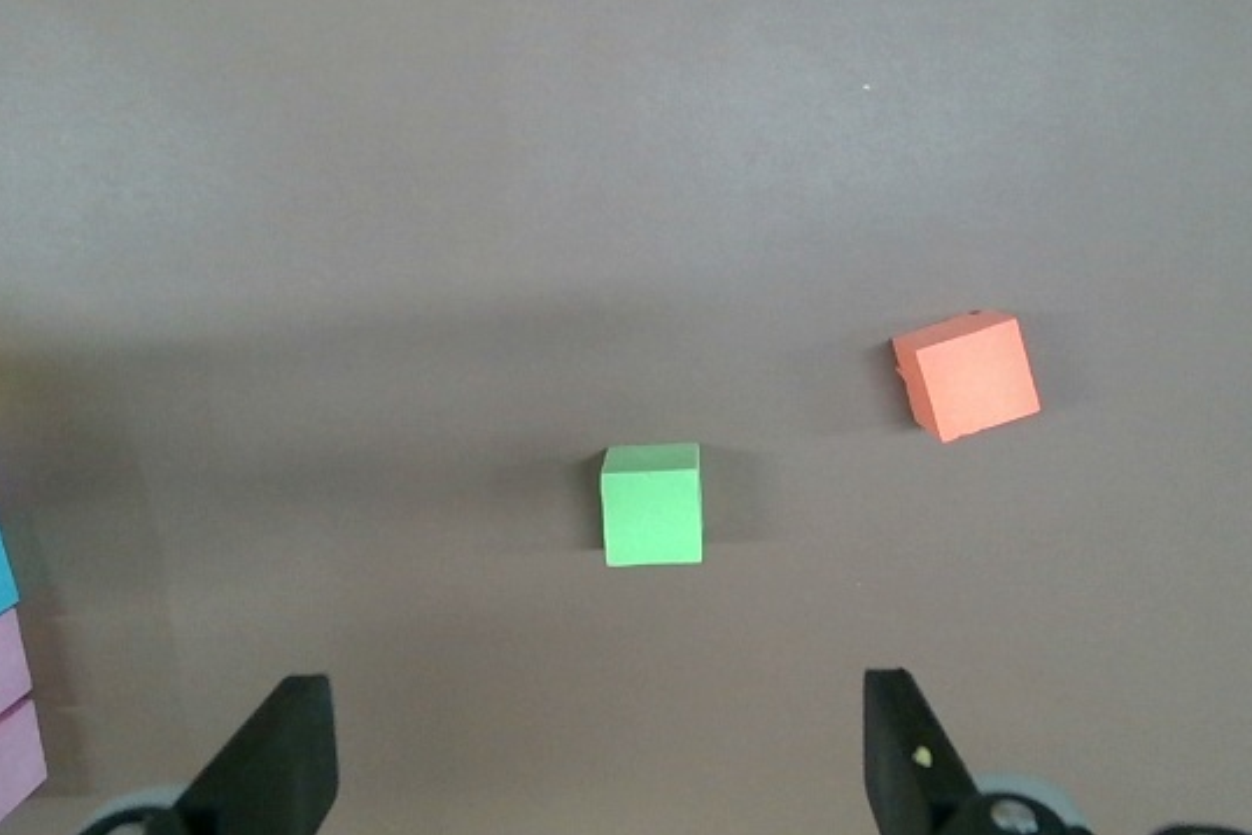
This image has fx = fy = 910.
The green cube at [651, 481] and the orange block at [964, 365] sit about 19.7 cm from each other.
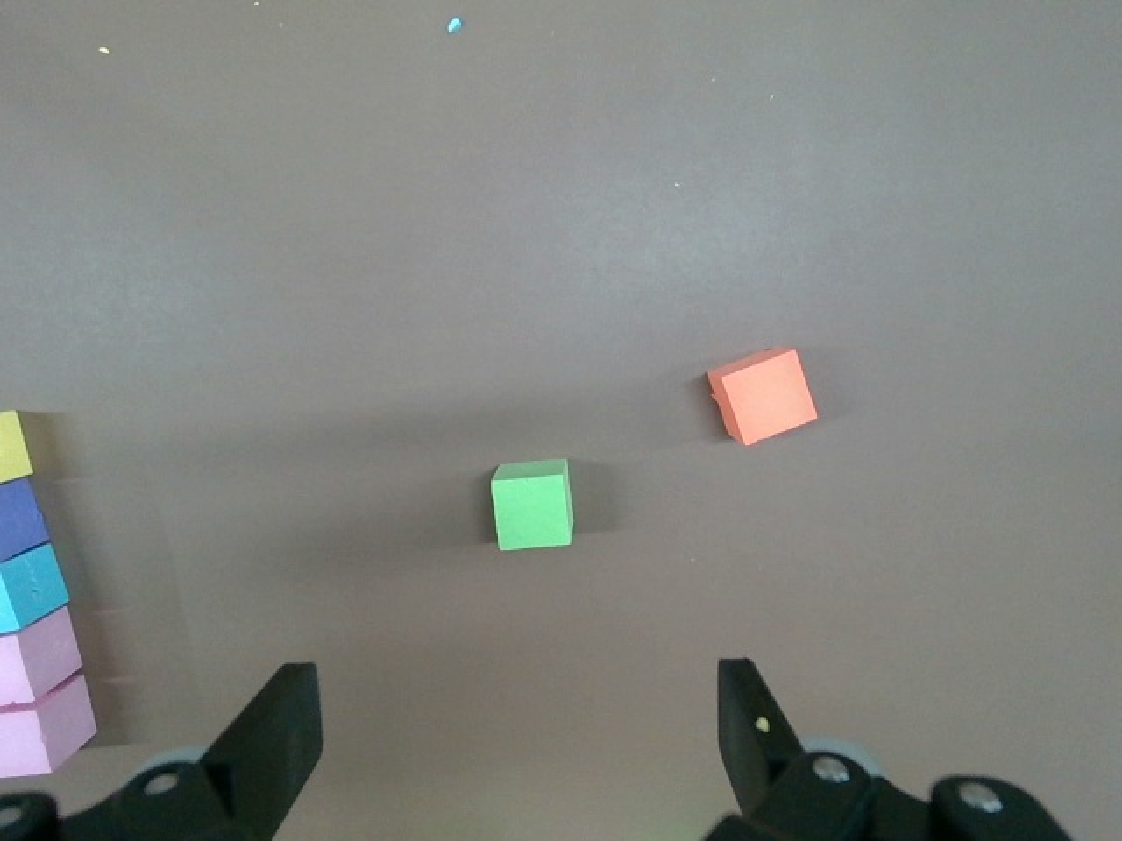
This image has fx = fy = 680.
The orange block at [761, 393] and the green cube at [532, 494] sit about 19.8 cm from each other.
